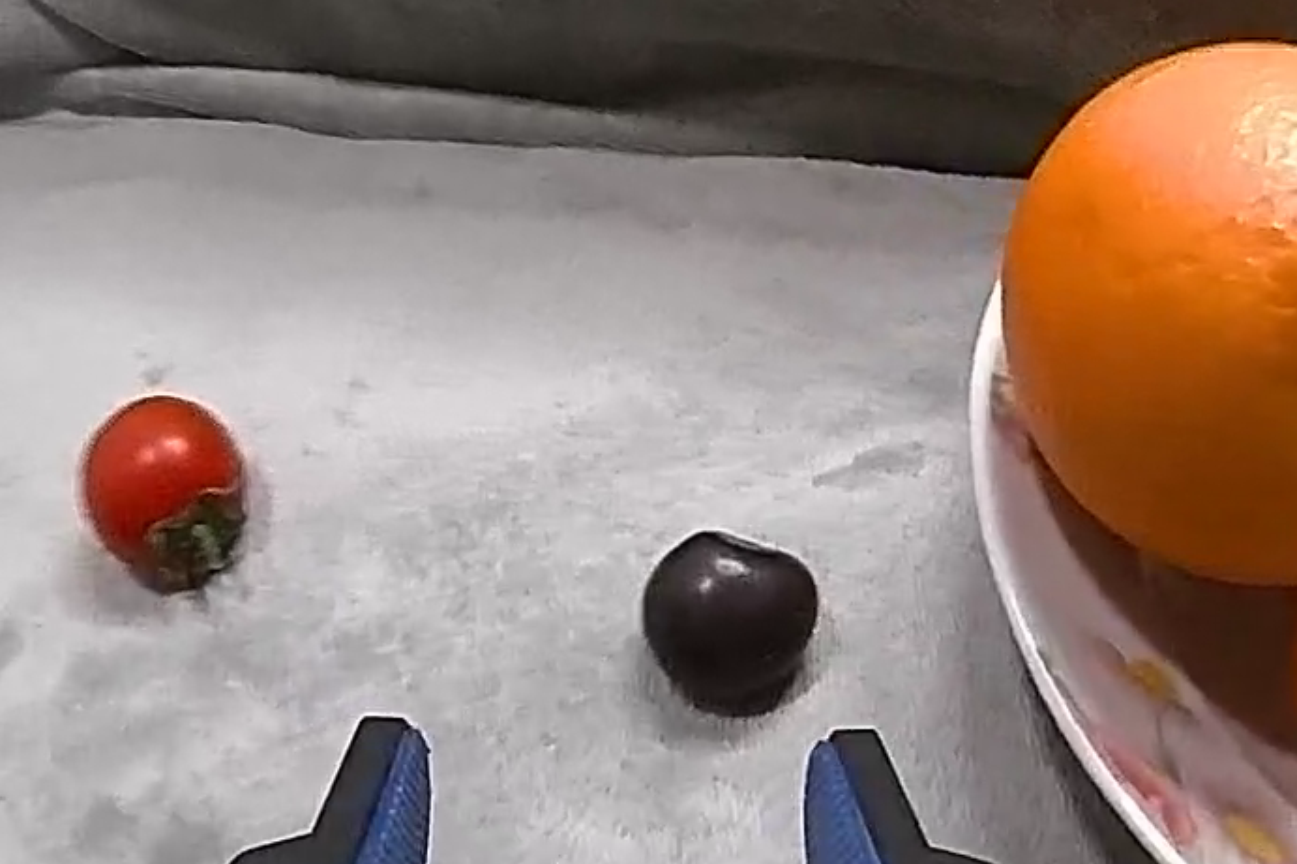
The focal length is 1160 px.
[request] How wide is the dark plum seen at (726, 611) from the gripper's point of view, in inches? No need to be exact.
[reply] approx. 1 in
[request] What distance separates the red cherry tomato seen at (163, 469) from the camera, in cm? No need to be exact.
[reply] approx. 19 cm
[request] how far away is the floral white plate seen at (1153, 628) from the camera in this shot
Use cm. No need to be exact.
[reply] approx. 14 cm
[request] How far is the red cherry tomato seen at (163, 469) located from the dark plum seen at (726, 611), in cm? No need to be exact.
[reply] approx. 10 cm
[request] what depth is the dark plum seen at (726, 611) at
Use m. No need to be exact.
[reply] approx. 0.16 m
